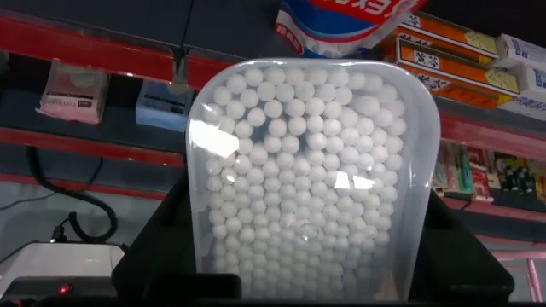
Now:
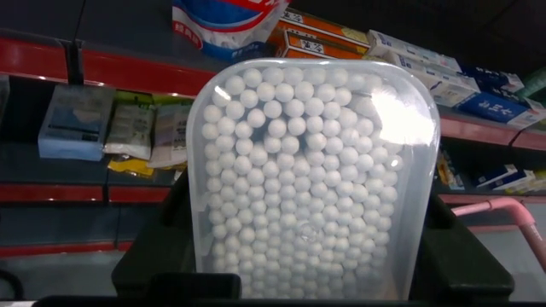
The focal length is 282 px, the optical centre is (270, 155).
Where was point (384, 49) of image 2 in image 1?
[516, 62]
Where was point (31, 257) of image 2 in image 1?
[123, 197]
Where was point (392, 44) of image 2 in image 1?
[529, 55]
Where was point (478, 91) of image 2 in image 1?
out of view
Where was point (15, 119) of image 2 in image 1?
[118, 85]
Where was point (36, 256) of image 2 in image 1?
[126, 196]
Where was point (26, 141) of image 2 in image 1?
[127, 106]
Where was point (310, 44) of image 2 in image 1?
[424, 57]
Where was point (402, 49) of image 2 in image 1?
[542, 61]
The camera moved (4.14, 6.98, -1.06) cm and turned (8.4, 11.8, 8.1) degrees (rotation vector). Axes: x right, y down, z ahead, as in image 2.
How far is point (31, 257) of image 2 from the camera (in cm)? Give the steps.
Same point in image 1: (123, 197)
Lens distortion: small
Corrected for the turn = (123, 197) rotated by (-8.4, -11.8, -8.1) degrees = (43, 279)
Disparity in y = 279 - 257 = 22 px
Pixels from centre = 279 - 155 = 124 px
Depth = (focal length * move down - pixels from centre * move ahead) / disparity = (282 * 6.98 - 124 * (-1.06)) / 22 = (1968.36 - (-131.44)) / 22 = 2099.8 / 22 = 95.4 cm
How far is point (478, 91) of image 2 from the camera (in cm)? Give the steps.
Same point in image 1: out of view, so can't triangulate
Depth by eye ~ 53.6 cm
